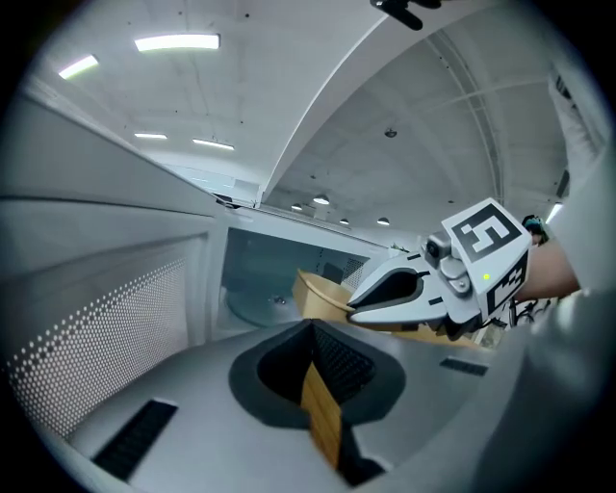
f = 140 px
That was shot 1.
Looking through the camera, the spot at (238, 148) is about 4.13 m away.
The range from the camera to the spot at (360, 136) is 2.56 m.
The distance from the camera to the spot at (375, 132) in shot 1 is 2.31 m.
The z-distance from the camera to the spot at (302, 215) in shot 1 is 7.50 m.
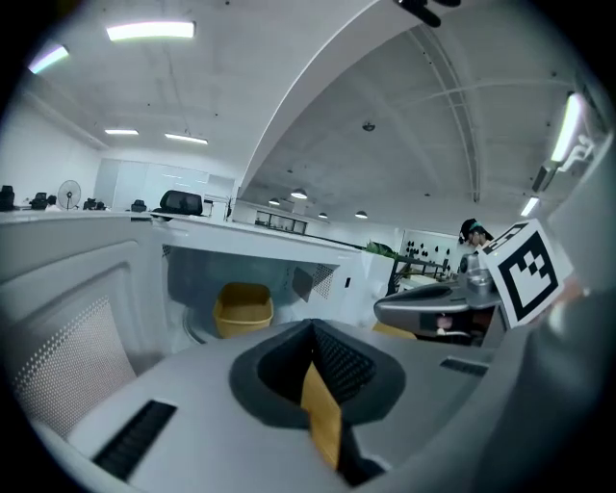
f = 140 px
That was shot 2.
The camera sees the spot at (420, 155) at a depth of 2.41 m.
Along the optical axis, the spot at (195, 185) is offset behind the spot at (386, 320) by 3.60 m.
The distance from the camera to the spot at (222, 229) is 0.15 m.
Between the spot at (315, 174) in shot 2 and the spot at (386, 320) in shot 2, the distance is 5.29 m.
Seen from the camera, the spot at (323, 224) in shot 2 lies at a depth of 8.38 m.
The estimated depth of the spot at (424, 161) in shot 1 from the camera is 2.46 m.
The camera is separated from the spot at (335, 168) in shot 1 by 4.08 m.
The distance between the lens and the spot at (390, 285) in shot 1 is 0.16 m.
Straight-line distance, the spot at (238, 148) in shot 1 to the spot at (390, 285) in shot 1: 5.78 m.
